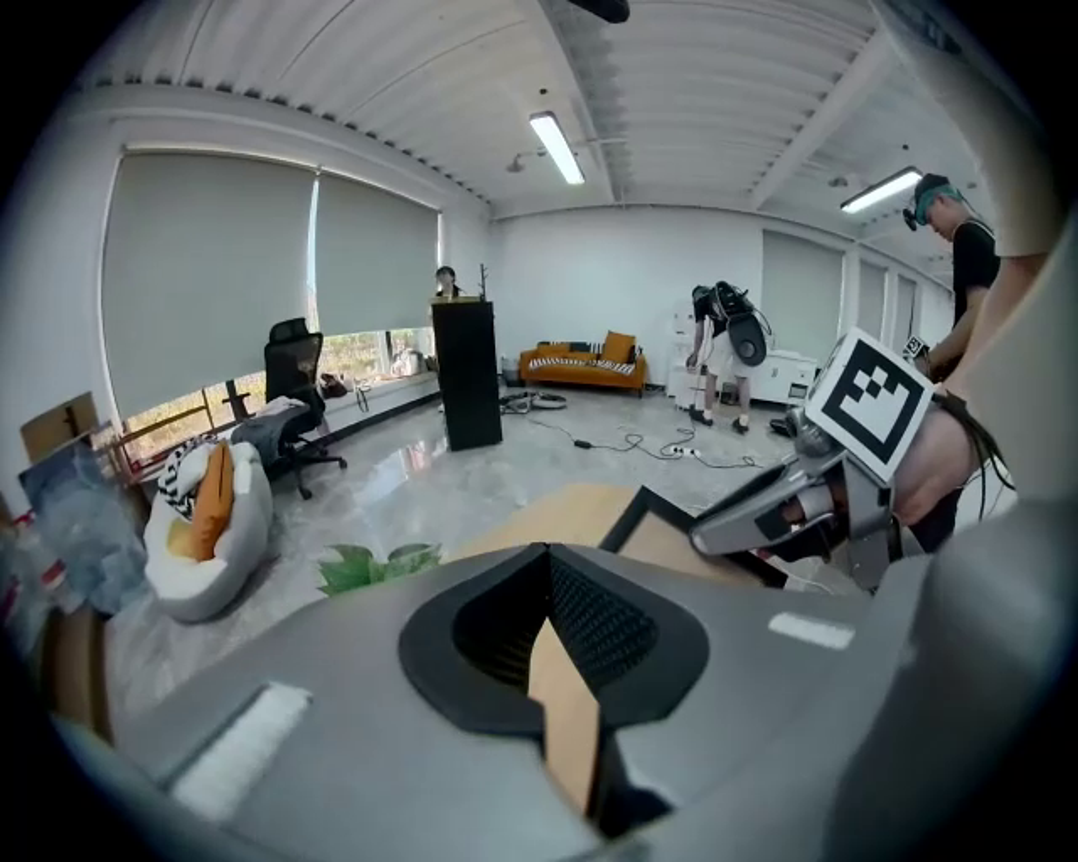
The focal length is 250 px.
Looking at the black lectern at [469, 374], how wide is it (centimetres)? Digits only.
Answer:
39.4
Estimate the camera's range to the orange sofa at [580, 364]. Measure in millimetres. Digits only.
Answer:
3297
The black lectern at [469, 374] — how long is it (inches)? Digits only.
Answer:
40.5
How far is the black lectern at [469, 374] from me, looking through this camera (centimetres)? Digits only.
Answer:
164.6
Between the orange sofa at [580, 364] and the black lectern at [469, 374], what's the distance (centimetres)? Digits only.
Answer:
198.6
